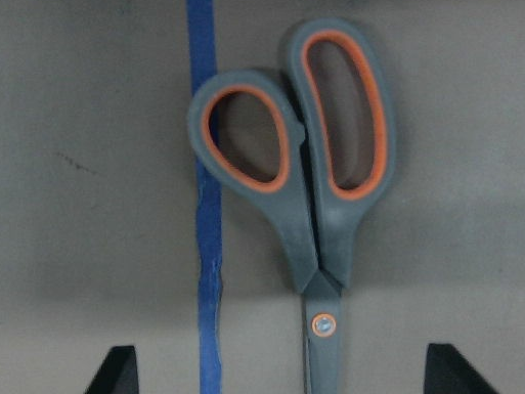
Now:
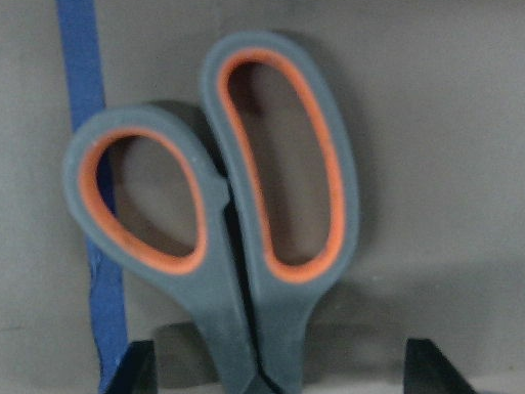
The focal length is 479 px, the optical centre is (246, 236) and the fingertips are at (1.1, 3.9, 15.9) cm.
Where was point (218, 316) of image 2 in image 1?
[293, 223]
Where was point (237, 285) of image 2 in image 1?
[308, 201]
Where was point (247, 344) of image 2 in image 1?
[312, 245]
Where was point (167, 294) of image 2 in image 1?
[257, 207]
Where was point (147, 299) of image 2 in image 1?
[238, 215]
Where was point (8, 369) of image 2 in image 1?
[132, 268]
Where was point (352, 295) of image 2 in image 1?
[387, 214]
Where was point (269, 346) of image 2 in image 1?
[328, 248]
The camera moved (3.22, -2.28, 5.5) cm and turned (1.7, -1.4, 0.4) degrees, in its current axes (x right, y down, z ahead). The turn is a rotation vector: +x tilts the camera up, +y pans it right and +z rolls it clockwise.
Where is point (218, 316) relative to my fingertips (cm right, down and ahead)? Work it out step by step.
Same point in image 1: (293, 223)
Lens distortion: small
Corrected for the turn = (293, 223) rotated by (-1.7, 1.4, -0.4) degrees = (305, 237)
Disparity in x = 305 − 218 = 87 px
Pixels from centre = 305 − 246 = 59 px
Depth = (focal length × move right − pixels from centre × move ahead) / disparity = (479 × 3.22 − 59 × 5.5) / 87 = (1542.38 − 324.5) / 87 = 1217.88 / 87 = 14.0 cm
Right of the camera = (x − centre x) × depth / focal length = (218 − 246) × 14.0 / 479 = -0.8 cm
Down from the camera = (y − centre y) × depth / focal length = (316 − 236) × 14.0 / 479 = 2.3 cm
Offset = (right, down, depth) − fingertips = (-0.8, 2.3, 14.0) − (1.1, 3.9, 15.9) = (-1.9, -1.6, -1.9) cm
Between the fingers? no
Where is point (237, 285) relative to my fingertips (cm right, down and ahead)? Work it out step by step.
Same point in image 1: (308, 201)
Lens distortion: small
Corrected for the turn = (308, 201) rotated by (-1.7, 1.4, -0.4) degrees = (320, 215)
Disparity in x = 320 − 237 = 83 px
Pixels from centre = 320 − 246 = 74 px
Depth = (focal length × move right − pixels from centre × move ahead) / disparity = (479 × 3.22 − 74 × 5.5) / 83 = (1542.38 − 407) / 83 = 1135.38 / 83 = 13.7 cm
Right of the camera = (x − centre x) × depth / focal length = (237 − 246) × 13.7 / 479 = -0.3 cm
Down from the camera = (y − centre y) × depth / focal length = (285 − 236) × 13.7 / 479 = 1.4 cm
Offset = (right, down, depth) − fingertips = (-0.3, 1.4, 13.7) − (1.1, 3.9, 15.9) = (-1.4, -2.5, -2.2) cm
Between the fingers? no
